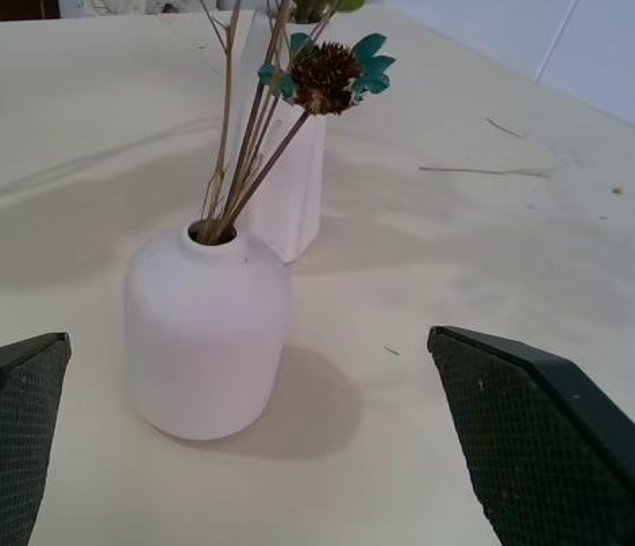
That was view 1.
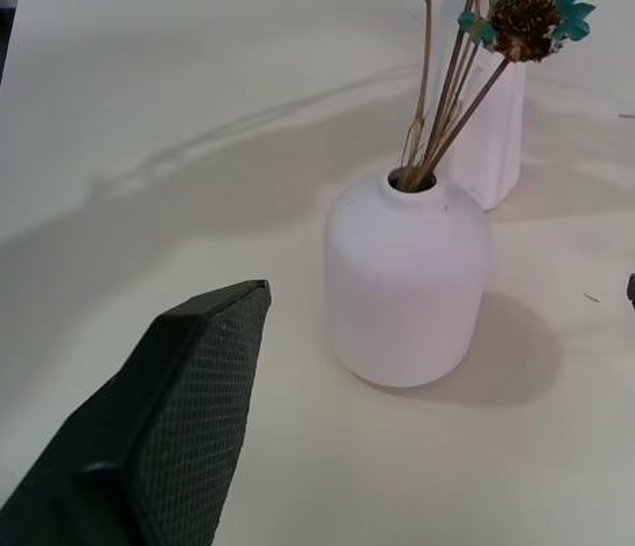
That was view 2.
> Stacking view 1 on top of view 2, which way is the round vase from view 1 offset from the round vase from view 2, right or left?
left
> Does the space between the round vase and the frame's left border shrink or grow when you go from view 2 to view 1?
shrink
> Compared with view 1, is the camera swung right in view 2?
no
